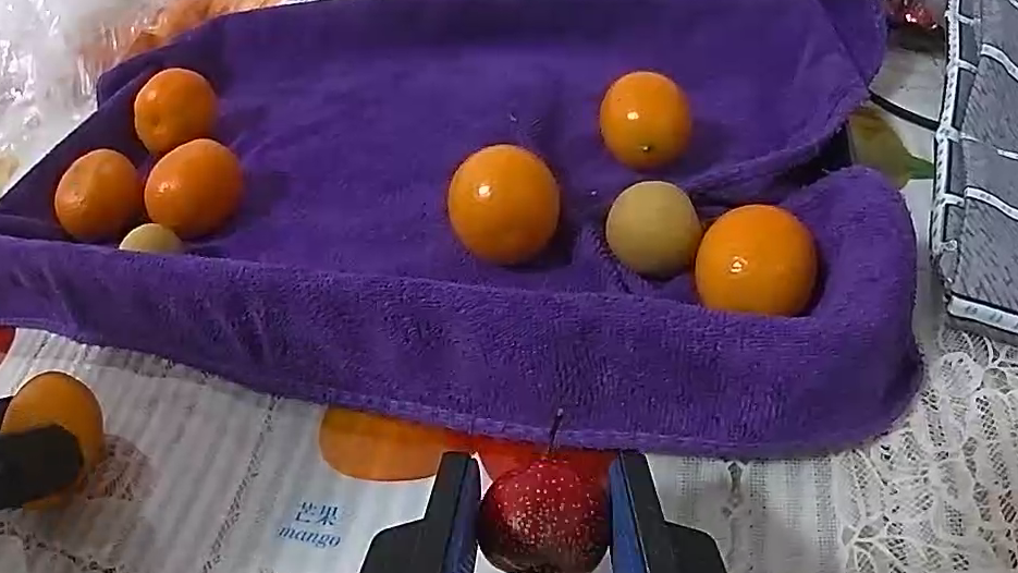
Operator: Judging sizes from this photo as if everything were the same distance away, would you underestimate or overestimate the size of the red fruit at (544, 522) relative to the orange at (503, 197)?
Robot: overestimate
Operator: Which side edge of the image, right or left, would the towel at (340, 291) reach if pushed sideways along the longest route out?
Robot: right
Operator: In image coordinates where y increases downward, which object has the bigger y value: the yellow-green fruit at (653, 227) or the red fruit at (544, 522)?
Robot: the red fruit
